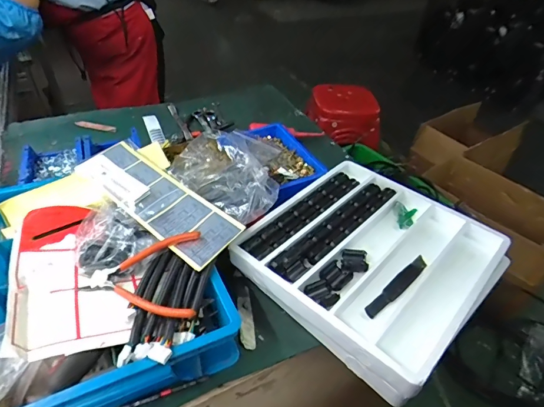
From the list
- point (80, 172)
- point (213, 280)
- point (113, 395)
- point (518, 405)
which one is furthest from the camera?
point (518, 405)

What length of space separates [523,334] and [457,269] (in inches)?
45.51

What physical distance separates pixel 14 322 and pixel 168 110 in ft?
2.141

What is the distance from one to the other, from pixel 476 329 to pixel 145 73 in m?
1.550

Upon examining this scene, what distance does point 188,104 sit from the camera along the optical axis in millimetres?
986

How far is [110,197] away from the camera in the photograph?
20.58 inches

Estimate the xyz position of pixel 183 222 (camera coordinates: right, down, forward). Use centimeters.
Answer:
(-12.0, 2.5, 50.3)

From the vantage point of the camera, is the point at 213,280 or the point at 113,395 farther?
the point at 213,280

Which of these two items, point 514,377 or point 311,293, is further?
point 514,377

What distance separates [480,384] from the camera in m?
1.264

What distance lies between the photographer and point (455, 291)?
2.016 ft

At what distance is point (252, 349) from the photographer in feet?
1.571

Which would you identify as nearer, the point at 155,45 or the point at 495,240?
the point at 495,240

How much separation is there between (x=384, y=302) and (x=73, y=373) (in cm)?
36.0

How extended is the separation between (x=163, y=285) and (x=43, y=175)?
0.385 metres

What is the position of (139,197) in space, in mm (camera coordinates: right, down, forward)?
(-185, -9, 521)

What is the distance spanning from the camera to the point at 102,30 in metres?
1.181

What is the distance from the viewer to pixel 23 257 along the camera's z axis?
1.501 ft

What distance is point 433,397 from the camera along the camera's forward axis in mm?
1242

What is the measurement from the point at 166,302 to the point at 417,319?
0.433 meters

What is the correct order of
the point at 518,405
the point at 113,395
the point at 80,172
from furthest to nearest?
the point at 518,405 → the point at 80,172 → the point at 113,395

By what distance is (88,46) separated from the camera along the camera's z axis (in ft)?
4.110

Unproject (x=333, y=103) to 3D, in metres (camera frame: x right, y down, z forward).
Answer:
(0.270, -0.438, 1.631)
